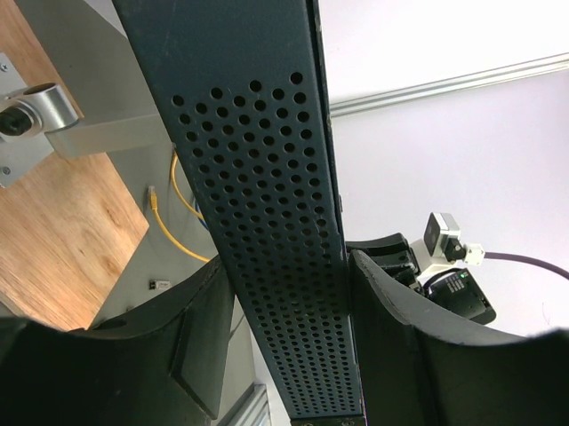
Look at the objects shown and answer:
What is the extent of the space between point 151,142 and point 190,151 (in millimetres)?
252

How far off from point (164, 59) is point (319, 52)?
0.120ft

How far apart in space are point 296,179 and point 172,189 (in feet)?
1.932

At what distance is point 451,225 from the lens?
1.278 ft

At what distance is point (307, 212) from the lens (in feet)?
0.355

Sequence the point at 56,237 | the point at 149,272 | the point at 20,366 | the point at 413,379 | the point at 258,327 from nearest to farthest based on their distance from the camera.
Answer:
the point at 20,366, the point at 413,379, the point at 258,327, the point at 56,237, the point at 149,272

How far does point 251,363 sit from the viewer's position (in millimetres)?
895

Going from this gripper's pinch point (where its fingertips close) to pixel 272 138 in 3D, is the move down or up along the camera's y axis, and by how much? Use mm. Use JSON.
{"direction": "up", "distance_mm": 39}

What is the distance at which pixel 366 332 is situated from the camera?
0.113 metres

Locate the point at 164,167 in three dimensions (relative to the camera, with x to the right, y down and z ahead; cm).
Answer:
(-22.6, -8.4, 62.7)

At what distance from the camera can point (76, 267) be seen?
1.264 feet

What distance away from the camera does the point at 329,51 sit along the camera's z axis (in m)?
0.850

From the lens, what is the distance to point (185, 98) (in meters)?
0.087

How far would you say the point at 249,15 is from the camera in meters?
0.075

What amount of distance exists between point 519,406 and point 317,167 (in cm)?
7.0

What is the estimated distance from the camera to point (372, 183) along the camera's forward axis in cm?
95.6

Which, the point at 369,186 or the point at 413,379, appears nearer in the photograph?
the point at 413,379

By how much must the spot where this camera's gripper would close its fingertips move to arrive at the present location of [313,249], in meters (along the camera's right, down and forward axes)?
(0.007, -0.007, -0.032)

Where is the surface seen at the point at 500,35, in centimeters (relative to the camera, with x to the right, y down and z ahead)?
(51.1, -43.1, 82.7)

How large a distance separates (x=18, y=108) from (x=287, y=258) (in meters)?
0.311

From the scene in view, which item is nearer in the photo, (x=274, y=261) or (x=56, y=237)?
(x=274, y=261)

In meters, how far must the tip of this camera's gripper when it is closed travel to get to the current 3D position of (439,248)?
0.294

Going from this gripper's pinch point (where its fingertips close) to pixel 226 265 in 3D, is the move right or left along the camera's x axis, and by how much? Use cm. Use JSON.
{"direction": "left", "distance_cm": 2.4}

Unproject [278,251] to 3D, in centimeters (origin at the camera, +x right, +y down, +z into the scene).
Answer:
(-0.4, 1.3, 11.8)

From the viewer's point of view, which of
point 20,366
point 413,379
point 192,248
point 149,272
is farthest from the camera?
point 192,248

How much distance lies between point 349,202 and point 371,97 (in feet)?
0.985

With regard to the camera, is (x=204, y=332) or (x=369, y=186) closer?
(x=204, y=332)
